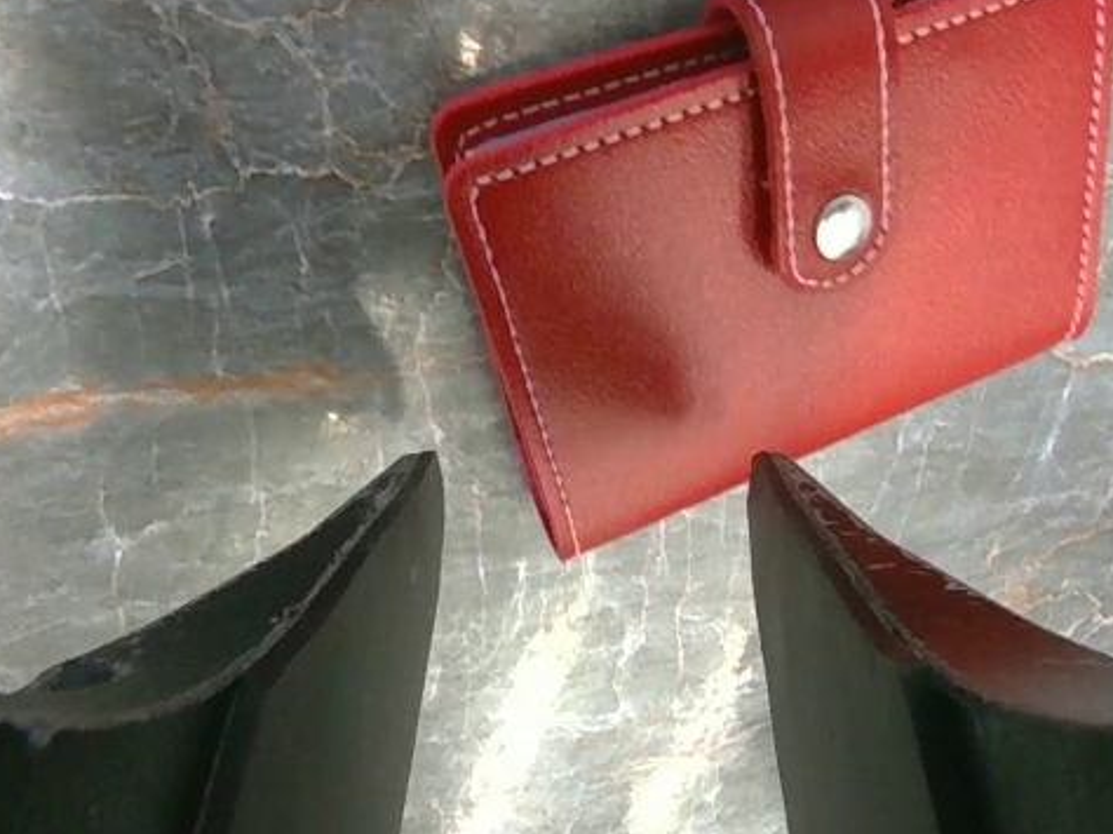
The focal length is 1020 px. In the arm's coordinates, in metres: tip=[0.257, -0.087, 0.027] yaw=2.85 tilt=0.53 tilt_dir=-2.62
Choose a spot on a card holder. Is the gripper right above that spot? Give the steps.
Card holder: pixel (776, 203)
Where the gripper would land: (578, 455)
Gap right in the image ≈ 0.027 m
Gap up in the image ≈ 0.039 m
Image right, in the arm's axes = (cos(yaw), sin(yaw)) = (cos(2.85), sin(2.85)) = (-0.958, 0.287)
Image up, in the arm's axes = (-sin(yaw), cos(yaw)) = (-0.287, -0.958)
Move = gap right * image right + gap up * image up = 0.027 * (-0.958, 0.287) + 0.039 * (-0.287, -0.958) = (-0.037, -0.030) m
New position = tip + move = (0.257, -0.087) + (-0.037, -0.030) = (0.220, -0.117) m
Length of the move = sqrt((-0.037)^2 + (-0.030)^2) = 0.048 m
Lined up (within 0.02 m)? 0.048 >= 0.02, so no
